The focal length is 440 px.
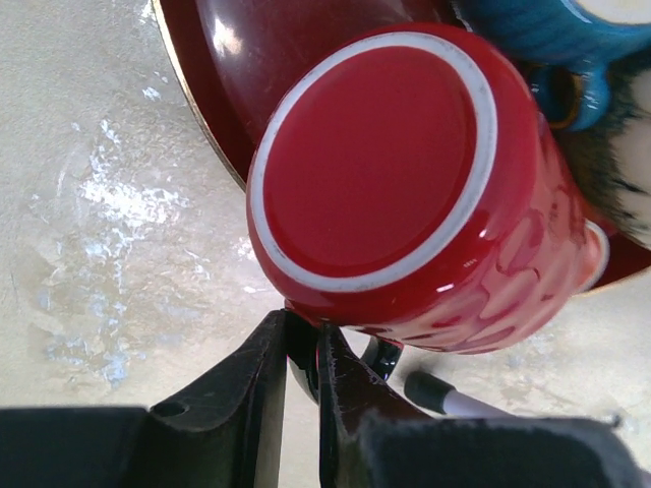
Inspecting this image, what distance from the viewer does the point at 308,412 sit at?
0.07 meters

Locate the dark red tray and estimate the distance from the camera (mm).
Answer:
(185, 87), 152 mm

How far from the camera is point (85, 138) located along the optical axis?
18.1 centimetres

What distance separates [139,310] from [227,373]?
149 millimetres

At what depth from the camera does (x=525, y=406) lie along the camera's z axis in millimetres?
285

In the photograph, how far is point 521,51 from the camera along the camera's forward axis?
144 mm

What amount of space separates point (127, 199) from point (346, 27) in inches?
4.66

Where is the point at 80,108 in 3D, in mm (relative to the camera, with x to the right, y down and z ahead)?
(-99, -55, 175)

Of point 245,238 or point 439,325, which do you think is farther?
point 245,238

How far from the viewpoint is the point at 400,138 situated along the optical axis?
0.10 meters

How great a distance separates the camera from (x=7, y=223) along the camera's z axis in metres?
0.19

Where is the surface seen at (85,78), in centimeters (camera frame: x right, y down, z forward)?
(-9.4, -6.5, 17.1)

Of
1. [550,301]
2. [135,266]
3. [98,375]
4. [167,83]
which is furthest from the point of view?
[98,375]

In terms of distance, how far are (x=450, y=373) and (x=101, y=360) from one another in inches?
7.81

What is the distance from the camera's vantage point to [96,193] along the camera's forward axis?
0.627 ft

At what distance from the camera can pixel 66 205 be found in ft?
0.63

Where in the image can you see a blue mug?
(580, 31)

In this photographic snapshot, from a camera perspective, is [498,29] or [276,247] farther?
[498,29]

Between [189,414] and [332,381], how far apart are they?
29 millimetres
